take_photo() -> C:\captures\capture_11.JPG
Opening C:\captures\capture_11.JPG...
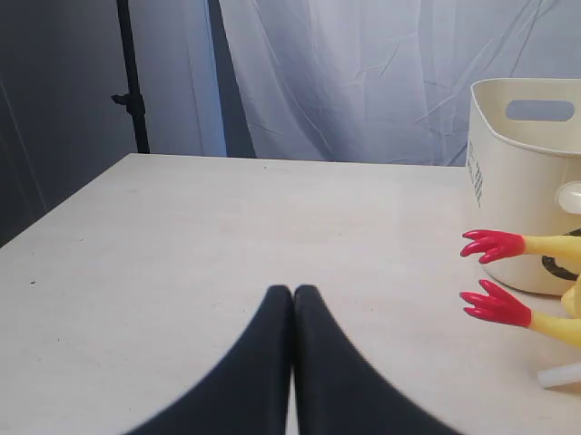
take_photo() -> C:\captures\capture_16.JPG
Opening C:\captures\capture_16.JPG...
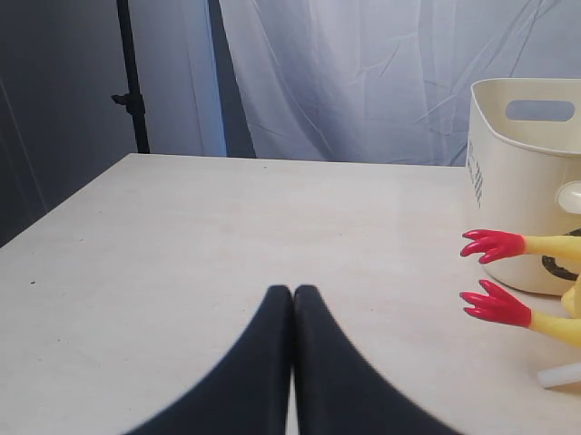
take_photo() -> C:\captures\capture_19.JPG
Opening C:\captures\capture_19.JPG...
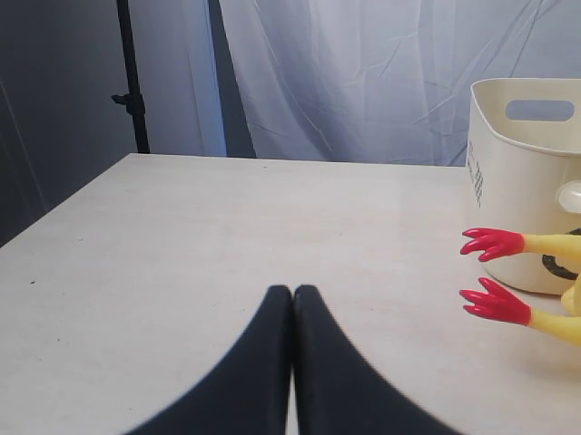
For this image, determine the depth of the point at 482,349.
359mm

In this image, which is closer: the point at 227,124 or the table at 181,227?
The table at 181,227

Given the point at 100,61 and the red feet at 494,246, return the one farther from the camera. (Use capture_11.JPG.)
The point at 100,61

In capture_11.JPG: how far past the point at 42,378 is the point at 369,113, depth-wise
494mm

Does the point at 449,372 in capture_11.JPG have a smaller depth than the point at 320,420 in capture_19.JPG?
No

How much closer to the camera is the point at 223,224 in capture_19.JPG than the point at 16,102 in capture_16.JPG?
752mm

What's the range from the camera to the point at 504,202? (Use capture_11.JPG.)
384mm

